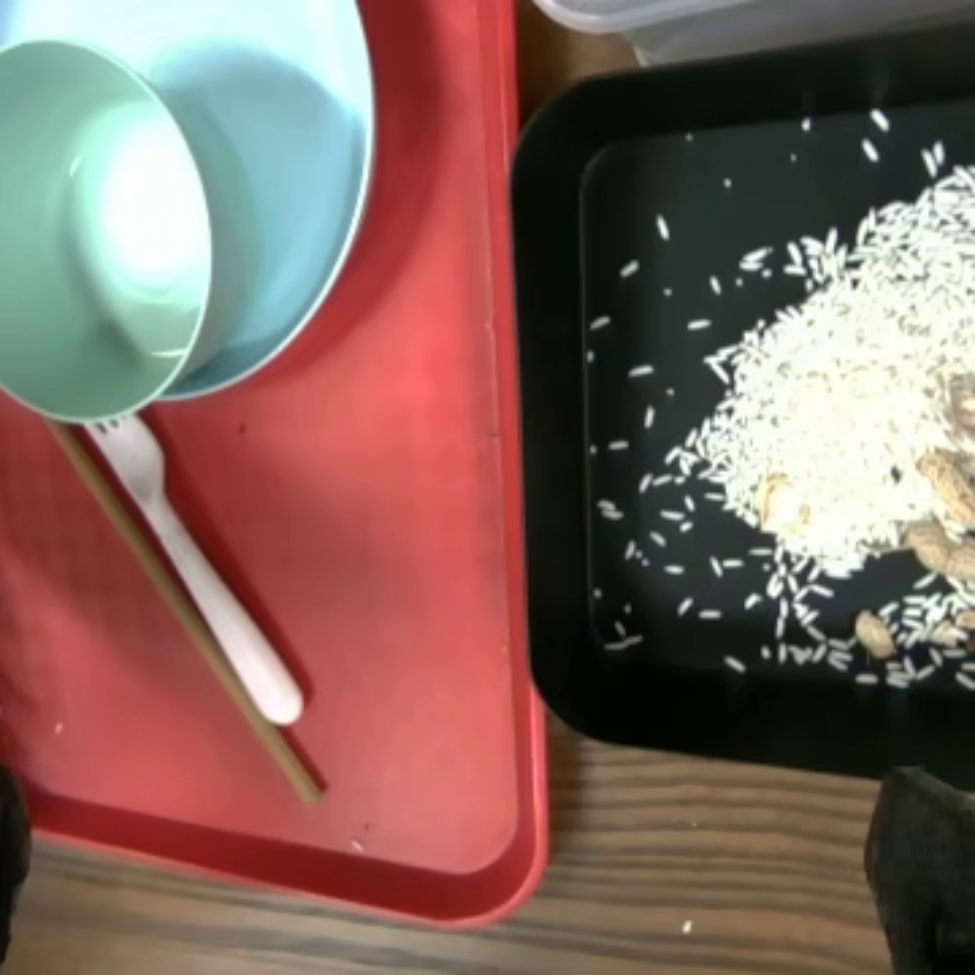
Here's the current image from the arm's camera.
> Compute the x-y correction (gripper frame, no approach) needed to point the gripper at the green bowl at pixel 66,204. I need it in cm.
Left: 14.5 cm and up: 3.1 cm.
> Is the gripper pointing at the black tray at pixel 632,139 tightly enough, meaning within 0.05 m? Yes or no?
No.
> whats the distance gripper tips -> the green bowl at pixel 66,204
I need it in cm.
30.8 cm.
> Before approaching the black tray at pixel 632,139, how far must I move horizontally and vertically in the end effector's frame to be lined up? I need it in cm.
Right: 5.3 cm and up: 5.7 cm.
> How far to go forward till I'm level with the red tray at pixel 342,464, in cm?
21.9 cm.
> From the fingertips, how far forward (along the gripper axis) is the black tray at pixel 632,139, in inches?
8.0 in.
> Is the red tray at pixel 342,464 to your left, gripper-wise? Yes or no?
Yes.
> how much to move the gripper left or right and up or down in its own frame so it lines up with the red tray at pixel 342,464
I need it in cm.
Left: 3.9 cm and down: 5.3 cm.
